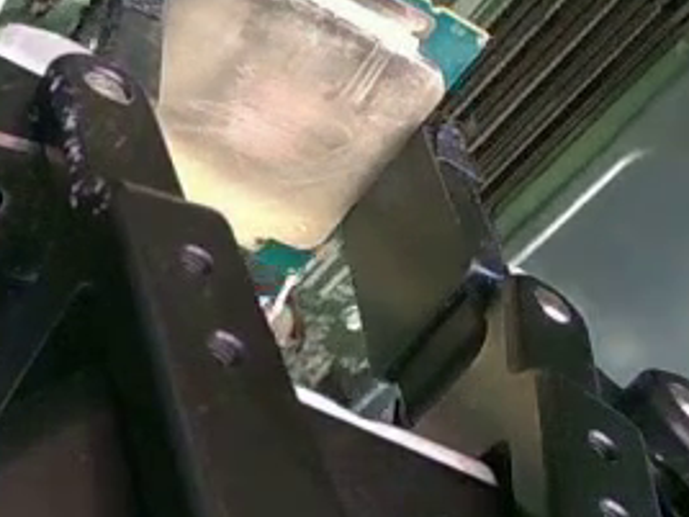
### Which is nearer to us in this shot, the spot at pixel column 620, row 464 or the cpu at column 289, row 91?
I'd say the spot at pixel column 620, row 464.

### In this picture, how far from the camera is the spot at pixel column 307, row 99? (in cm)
Roughly 14.6 cm from the viewpoint.

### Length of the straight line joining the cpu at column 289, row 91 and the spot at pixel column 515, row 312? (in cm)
Straight line: 4.7 cm.

